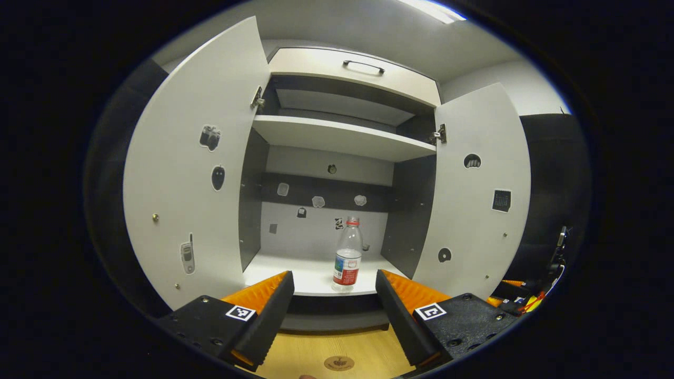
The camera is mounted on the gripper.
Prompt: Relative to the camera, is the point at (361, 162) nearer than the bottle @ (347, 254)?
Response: no

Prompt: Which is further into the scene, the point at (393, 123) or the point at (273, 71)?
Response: the point at (393, 123)

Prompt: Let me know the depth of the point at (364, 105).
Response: 51 centimetres

